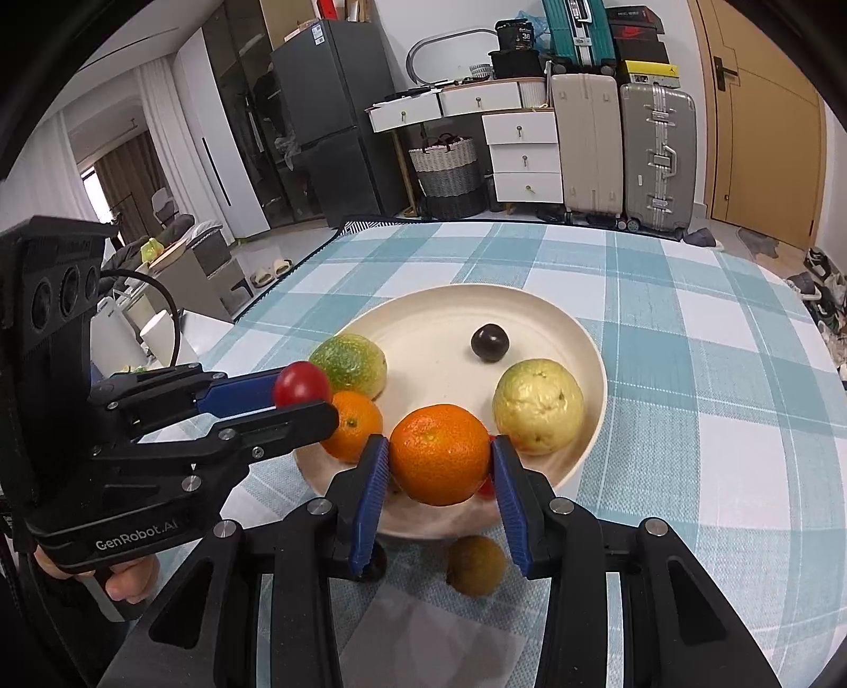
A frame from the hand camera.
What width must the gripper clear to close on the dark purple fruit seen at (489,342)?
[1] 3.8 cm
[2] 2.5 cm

2

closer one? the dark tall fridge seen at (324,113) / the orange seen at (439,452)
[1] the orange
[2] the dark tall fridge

1

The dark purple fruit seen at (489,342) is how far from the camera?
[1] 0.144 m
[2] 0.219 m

2

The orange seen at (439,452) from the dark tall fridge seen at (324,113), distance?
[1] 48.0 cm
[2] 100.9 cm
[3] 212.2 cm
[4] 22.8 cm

3

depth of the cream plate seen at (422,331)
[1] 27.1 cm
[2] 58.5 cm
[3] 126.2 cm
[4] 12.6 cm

1

